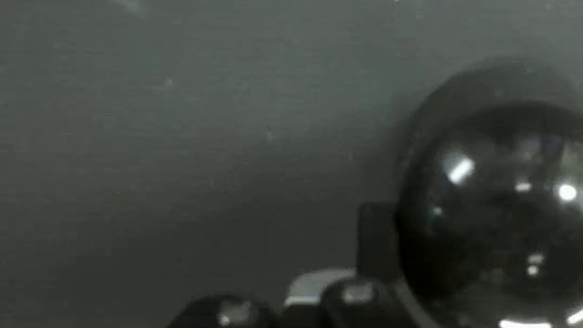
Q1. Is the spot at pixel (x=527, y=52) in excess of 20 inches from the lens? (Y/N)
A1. N.

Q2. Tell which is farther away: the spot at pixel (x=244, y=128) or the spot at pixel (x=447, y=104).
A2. The spot at pixel (x=244, y=128).

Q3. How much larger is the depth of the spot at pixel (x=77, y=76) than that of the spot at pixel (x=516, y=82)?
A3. 1.2 inches.

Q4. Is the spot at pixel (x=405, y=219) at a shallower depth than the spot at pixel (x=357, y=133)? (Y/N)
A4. Y.

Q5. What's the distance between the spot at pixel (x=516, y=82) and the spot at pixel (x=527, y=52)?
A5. 0.7 inches.

